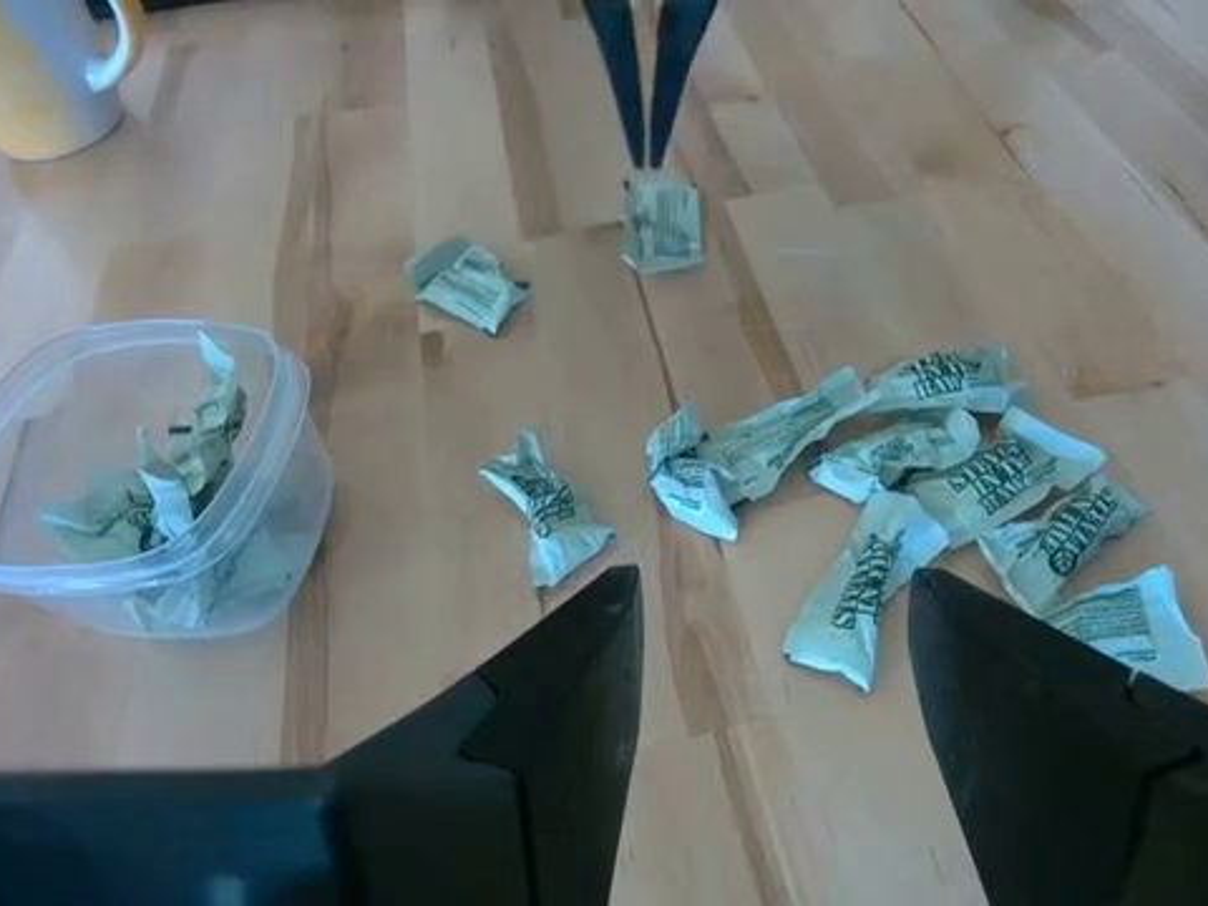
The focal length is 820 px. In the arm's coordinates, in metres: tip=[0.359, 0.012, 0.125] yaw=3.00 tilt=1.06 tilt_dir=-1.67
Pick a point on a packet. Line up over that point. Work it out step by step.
Packet: at (894, 542)
Where the gripper would land: (786, 850)
Error right in the picture ≈ 0.037 m
Error up in the picture ≈ 0.079 m
Picture right, in the arm's axes = (cos(yaw), sin(yaw)) = (cos(3.00), sin(3.00)) = (-0.990, 0.141)
Picture up, in the arm's axes = (-sin(yaw), cos(yaw)) = (-0.141, -0.990)
Move = error right × picture right + error up × picture up = 0.037 × (-0.990, 0.141) + 0.079 × (-0.141, -0.990) = (-0.048, -0.073) m
New position = tip + move = (0.359, 0.012) + (-0.048, -0.073) = (0.311, -0.061) m
Distance to move = √((-0.048)² + (-0.073)²) = 0.087 m
Lined up already (within 0.02 m)? 0.087 ≥ 0.02, so no
